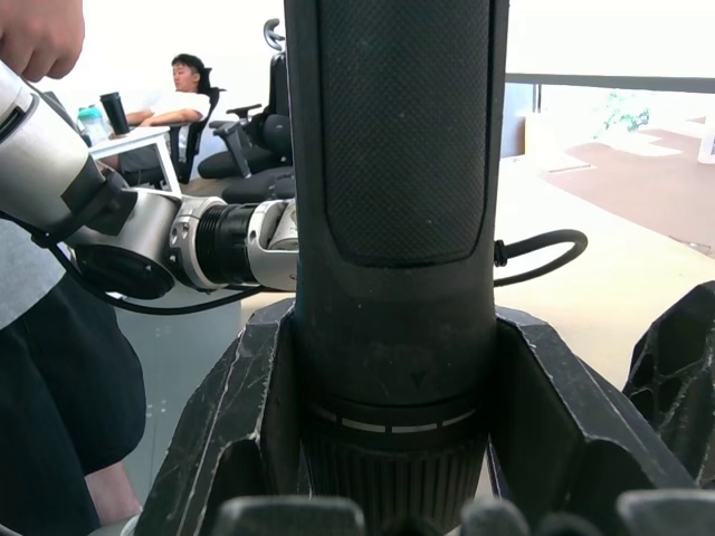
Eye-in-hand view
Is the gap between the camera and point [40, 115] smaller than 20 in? yes
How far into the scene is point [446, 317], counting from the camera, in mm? Looks like 69 mm.
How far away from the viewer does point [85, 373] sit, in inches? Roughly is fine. I'd say 23 in.
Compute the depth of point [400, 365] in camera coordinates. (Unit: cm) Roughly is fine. I'd estimate 7 cm.
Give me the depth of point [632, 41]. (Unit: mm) It's about 956 mm away.
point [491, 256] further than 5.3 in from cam no
